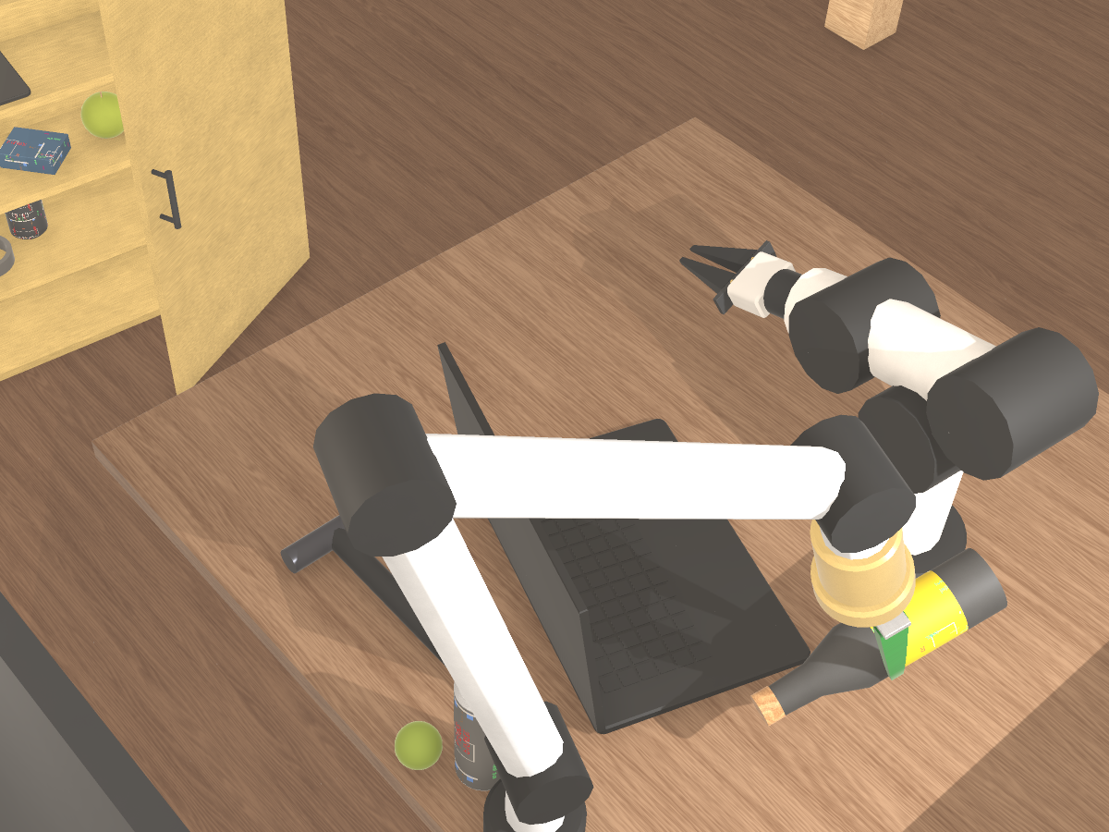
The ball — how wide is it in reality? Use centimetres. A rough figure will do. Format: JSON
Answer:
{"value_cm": 4}
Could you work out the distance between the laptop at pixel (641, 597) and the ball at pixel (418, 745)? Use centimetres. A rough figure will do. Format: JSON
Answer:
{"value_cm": 28}
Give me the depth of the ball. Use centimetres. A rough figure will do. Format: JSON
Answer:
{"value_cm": 137}
